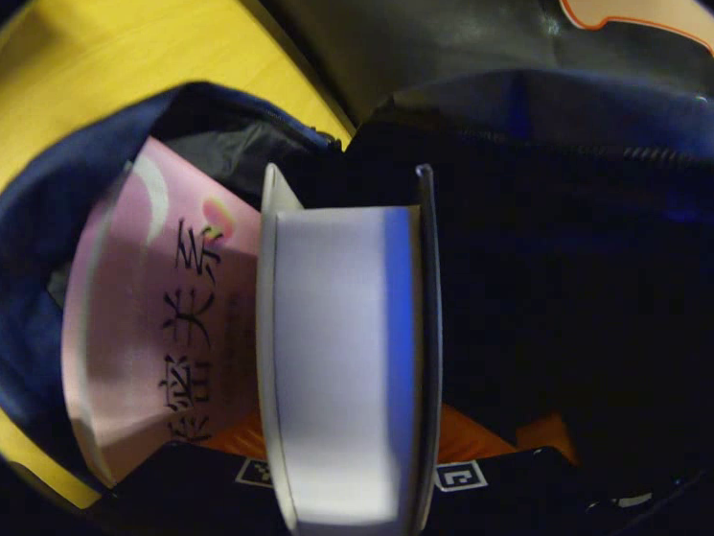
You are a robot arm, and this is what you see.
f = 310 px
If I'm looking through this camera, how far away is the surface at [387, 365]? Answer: Roughly 6.9 centimetres.
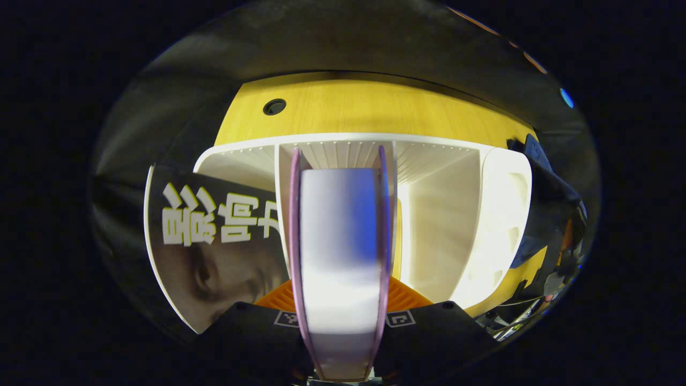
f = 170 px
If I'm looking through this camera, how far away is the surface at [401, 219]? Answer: Roughly 28.1 centimetres.
